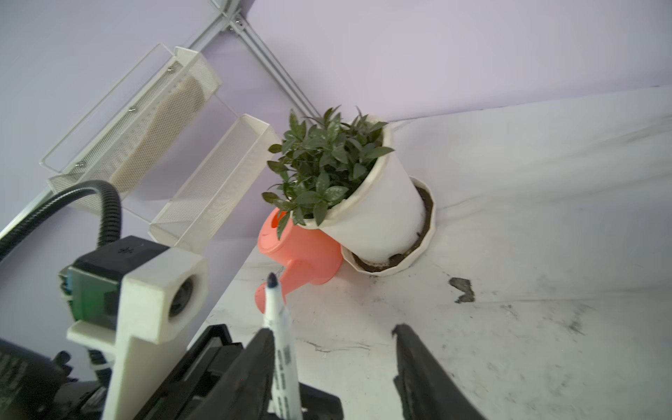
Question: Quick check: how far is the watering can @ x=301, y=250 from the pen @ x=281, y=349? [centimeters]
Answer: Looks like 25.1 cm.

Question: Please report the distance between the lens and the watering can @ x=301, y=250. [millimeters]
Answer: About 357 mm.

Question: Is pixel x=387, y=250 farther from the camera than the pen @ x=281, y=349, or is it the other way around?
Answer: Probably pixel x=387, y=250.

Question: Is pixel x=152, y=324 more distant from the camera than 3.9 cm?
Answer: Yes.

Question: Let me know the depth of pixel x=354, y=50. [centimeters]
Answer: I'd estimate 45.4 cm.

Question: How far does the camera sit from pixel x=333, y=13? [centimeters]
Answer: It's roughly 42.1 cm from the lens.

